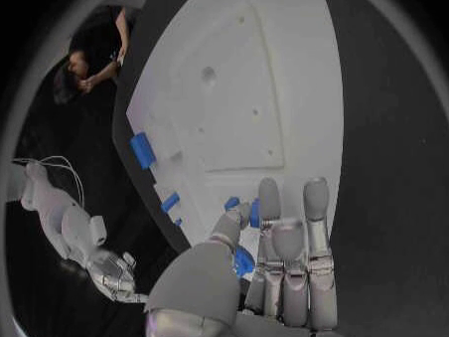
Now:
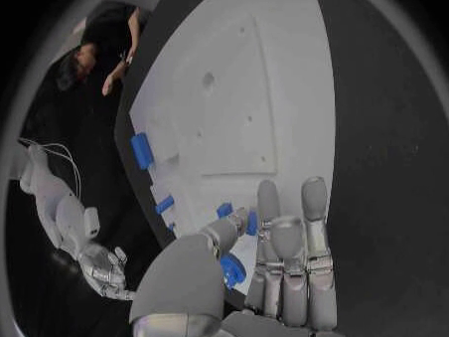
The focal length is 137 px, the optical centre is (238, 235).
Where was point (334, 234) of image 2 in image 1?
[342, 223]
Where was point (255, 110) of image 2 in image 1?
[260, 104]
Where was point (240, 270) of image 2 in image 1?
[250, 261]
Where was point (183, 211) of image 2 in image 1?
[189, 207]
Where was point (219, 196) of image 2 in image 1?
[225, 191]
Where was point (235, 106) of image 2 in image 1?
[239, 100]
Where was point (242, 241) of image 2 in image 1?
[248, 232]
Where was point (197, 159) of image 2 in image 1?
[200, 155]
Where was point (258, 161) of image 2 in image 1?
[265, 155]
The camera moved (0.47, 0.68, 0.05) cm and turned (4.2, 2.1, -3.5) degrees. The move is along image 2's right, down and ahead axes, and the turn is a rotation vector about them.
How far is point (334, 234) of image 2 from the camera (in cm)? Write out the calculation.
In image 1: (342, 223)
Lens distortion: too large to triangulate
Depth ≈ 12.6 cm
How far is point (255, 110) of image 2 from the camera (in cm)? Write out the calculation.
In image 1: (260, 104)
Lens distortion: too large to triangulate
Depth ≈ 9.6 cm
